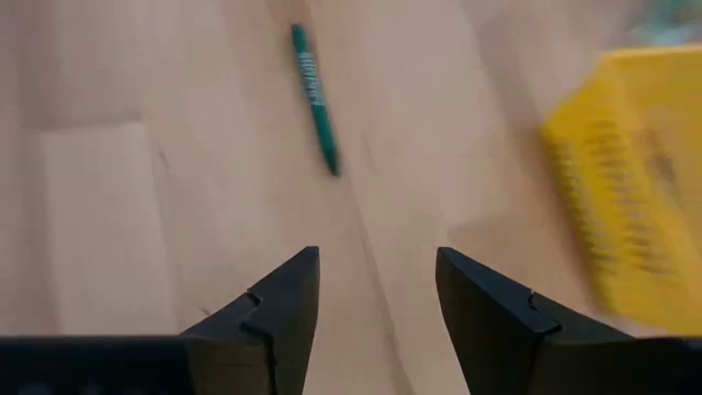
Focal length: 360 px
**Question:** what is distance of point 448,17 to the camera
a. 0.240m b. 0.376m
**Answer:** a. 0.240m

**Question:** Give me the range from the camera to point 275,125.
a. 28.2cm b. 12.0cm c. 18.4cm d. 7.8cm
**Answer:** c. 18.4cm

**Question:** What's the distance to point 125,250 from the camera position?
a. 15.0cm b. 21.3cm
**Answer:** a. 15.0cm

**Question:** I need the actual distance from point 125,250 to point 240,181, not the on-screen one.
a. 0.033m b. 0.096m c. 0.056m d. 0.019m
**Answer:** c. 0.056m

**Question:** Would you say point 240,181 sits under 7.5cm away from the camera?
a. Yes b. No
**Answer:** b. No

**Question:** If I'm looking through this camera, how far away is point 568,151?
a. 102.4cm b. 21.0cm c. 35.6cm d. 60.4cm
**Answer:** b. 21.0cm

